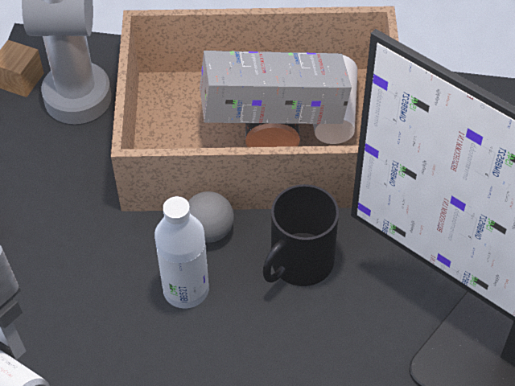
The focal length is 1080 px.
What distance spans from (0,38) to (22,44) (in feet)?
3.908

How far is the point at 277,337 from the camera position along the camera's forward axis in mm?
1337

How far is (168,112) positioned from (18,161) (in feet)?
0.730

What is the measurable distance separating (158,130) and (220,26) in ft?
0.564

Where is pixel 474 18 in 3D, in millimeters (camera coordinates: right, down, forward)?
(550, -442, 2729)

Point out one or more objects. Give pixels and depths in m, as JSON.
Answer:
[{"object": "block", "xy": [19, 67], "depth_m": 1.537}, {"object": "bottle", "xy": [182, 255], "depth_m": 1.262}]

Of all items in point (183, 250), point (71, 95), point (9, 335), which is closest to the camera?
point (9, 335)

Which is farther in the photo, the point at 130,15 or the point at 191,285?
the point at 130,15

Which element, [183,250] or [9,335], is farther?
[183,250]

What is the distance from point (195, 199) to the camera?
138.7 cm

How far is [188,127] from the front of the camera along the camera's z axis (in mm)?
1532

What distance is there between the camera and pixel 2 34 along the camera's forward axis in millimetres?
2711

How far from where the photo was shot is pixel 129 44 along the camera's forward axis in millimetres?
1481

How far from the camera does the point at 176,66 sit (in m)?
1.584

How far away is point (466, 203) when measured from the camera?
1128 millimetres

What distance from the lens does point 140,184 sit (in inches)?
55.22

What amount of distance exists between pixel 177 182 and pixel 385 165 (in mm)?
327

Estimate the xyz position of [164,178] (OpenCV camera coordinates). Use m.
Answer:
(-0.120, -0.019, 1.392)
